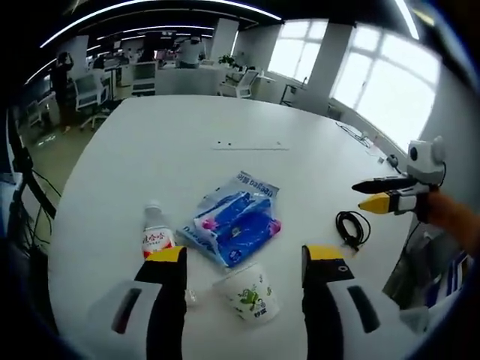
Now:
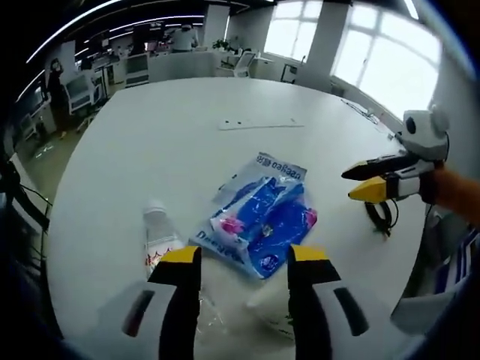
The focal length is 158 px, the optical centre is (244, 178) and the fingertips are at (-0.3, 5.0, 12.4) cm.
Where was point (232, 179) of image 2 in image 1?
[216, 191]
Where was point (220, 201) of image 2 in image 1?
[203, 206]
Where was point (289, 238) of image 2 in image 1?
[252, 240]
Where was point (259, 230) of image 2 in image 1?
[229, 230]
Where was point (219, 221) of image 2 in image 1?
[200, 221]
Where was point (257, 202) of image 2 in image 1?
[231, 210]
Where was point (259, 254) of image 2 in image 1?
[227, 248]
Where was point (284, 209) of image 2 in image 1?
[253, 217]
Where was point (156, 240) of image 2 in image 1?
[152, 226]
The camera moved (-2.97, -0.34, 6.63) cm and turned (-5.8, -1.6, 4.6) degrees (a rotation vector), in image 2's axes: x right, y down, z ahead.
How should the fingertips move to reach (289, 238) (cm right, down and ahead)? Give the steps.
Match in image 1: (252, 240)
Lens distortion: too large to triangulate
Depth ≈ 19.2 cm
Right of the camera ≈ 6.0 cm
Down from the camera ≈ 7.9 cm
Offset = (right, down, depth) − fingertips = (6.0, 7.9, 19.2) − (-0.3, 5.0, 12.4) = (6.3, 2.9, 6.8) cm
Between the fingers? no
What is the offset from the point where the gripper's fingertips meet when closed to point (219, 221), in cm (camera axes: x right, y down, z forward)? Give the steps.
Match in image 1: (200, 221)
Lens distortion: too large to triangulate
Depth ≈ 19.7 cm
Right of the camera ≈ -3.2 cm
Down from the camera ≈ 5.6 cm
Offset = (right, down, depth) − fingertips = (-3.2, 5.6, 19.7) − (-0.3, 5.0, 12.4) = (-2.9, 0.6, 7.3) cm
Between the fingers? no
